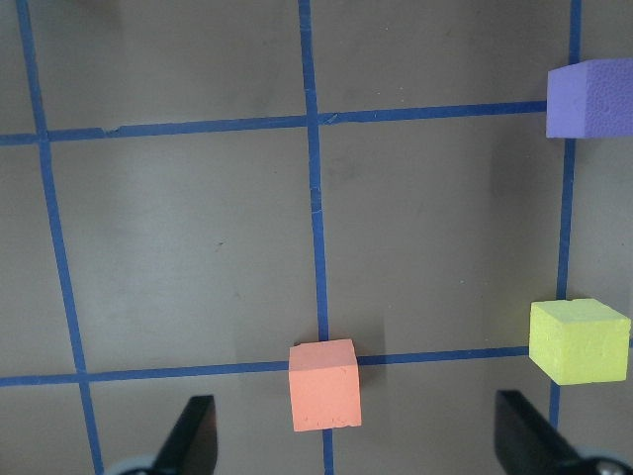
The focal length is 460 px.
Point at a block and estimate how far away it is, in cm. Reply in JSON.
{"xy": [579, 336], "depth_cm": 39.9}
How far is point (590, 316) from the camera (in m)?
0.410
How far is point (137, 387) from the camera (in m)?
0.465
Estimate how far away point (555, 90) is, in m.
0.400
